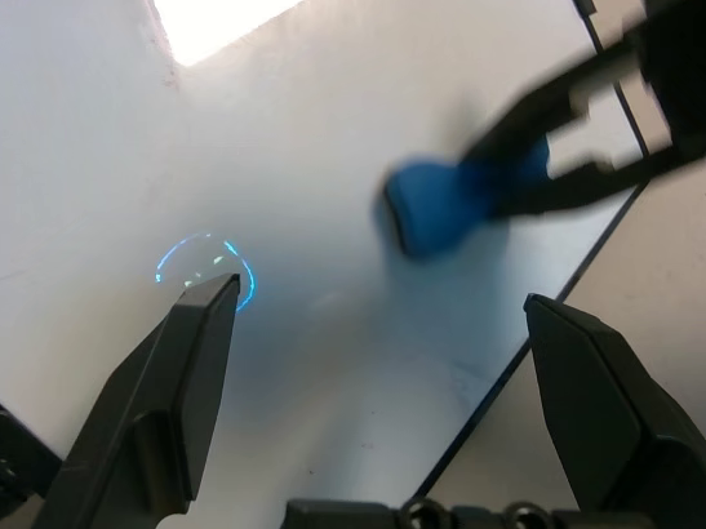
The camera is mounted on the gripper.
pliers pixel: no pliers visible
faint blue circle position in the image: (201, 266)
